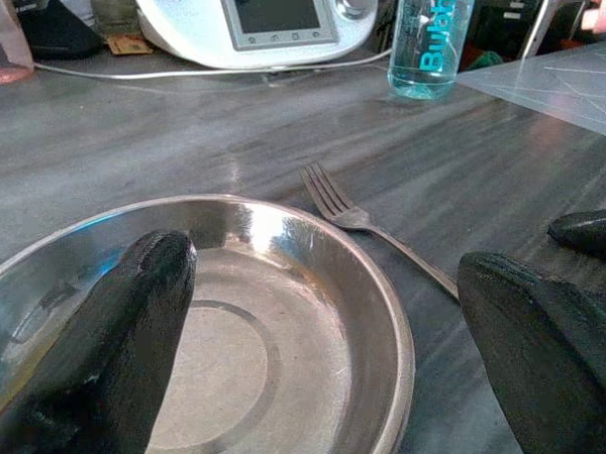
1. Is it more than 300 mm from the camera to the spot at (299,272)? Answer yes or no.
No.
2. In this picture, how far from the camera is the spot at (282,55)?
Approximately 449 mm.
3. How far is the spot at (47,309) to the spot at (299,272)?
Best guess: 108 mm.
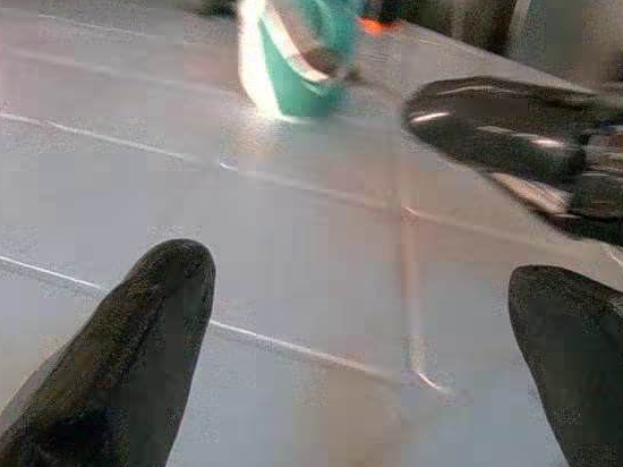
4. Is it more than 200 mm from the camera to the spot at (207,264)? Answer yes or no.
No.
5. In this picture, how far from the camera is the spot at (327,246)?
Approximately 212 mm.
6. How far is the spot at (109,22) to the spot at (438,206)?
Best guess: 453 mm.
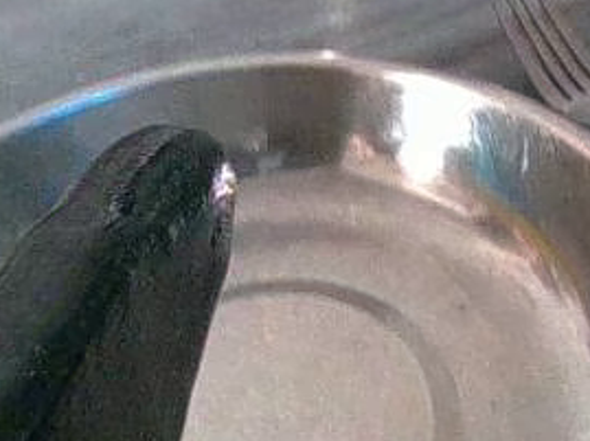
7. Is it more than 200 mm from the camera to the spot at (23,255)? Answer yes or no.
No.
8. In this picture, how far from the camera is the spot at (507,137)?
Approximately 190 mm.
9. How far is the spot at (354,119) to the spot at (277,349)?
Best guess: 57 mm.
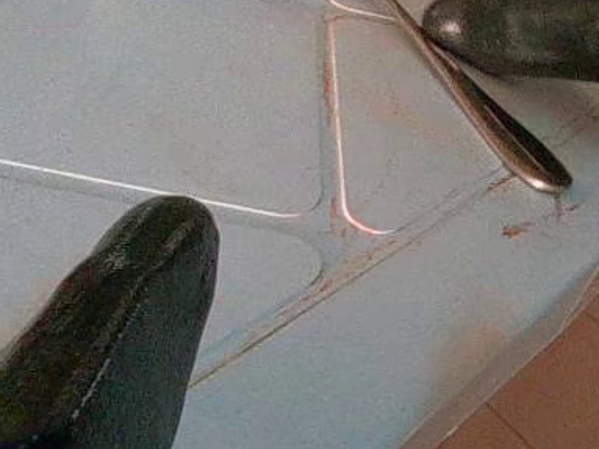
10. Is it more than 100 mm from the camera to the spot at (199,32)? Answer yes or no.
Yes.
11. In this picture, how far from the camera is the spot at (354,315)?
Approximately 133 mm.
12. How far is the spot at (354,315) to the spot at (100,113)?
Best guess: 87 mm.
